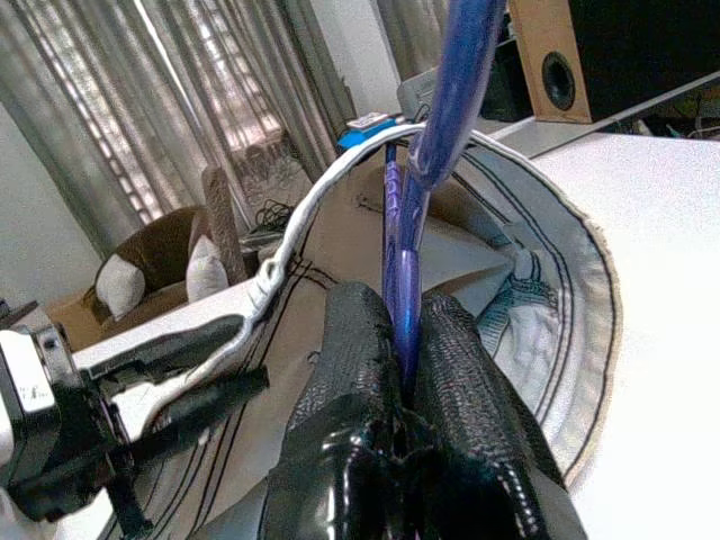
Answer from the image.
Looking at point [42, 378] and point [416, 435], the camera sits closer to point [416, 435].
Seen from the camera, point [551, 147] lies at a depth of 78.5 cm.
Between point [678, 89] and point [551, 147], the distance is 25.7 cm.
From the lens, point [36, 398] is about 16.4 cm away.
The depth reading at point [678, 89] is 79.8 cm.
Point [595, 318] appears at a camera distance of 21.6 cm.
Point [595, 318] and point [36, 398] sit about 23.6 cm from each other.
